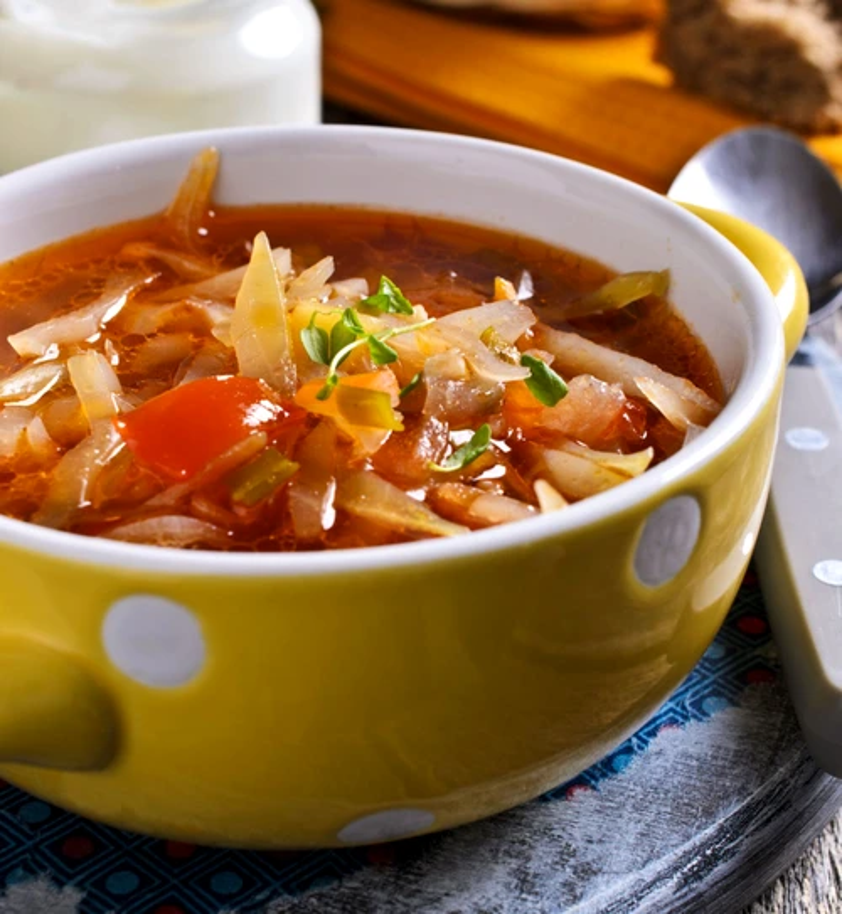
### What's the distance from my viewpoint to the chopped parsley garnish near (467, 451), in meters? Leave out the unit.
0.32

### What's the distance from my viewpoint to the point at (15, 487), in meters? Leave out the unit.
0.32

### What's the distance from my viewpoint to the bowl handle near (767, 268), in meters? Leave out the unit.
0.37

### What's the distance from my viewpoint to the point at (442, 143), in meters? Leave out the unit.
0.40

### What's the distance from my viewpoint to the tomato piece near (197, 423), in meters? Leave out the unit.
0.32

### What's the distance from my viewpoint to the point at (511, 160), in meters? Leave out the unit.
0.39

